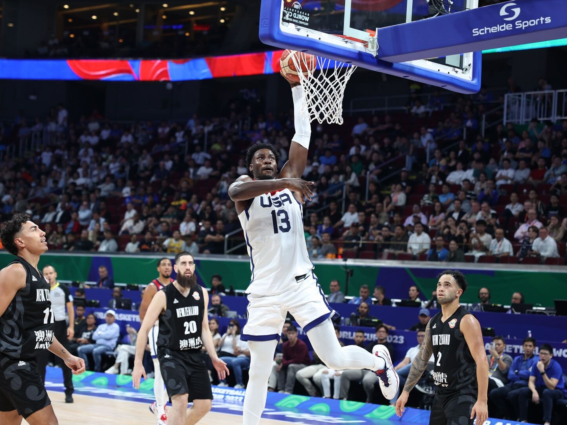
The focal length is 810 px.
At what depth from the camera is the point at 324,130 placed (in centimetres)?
2351

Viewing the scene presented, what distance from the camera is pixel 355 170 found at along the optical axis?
19.6 metres

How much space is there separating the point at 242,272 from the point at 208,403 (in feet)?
29.2

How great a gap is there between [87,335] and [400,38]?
994cm

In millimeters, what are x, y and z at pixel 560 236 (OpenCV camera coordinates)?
(4693, 404, 13842)

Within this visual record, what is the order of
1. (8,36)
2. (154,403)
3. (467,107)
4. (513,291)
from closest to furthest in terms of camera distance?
(154,403), (513,291), (467,107), (8,36)

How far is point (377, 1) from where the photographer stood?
6.32m

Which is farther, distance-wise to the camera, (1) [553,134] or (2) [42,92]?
(2) [42,92]

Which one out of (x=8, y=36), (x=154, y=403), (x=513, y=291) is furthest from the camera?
(x=8, y=36)

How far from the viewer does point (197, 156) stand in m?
24.0

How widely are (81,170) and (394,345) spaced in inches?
638

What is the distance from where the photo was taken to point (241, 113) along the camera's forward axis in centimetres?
2722

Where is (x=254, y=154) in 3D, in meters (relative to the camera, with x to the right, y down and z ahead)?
(-0.21, -0.42, 5.73)

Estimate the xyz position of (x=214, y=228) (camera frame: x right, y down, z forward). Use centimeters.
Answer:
(-156, 36, 1820)

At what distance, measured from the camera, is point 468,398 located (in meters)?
6.03

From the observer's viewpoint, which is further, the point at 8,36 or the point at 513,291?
the point at 8,36

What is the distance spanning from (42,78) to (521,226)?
63.2 feet

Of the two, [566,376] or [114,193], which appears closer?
[566,376]

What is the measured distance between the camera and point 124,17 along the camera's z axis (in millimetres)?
31244

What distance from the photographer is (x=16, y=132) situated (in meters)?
29.7

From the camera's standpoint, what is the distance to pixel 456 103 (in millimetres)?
22520

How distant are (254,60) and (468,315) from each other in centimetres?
1991

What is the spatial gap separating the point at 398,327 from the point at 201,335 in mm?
5573
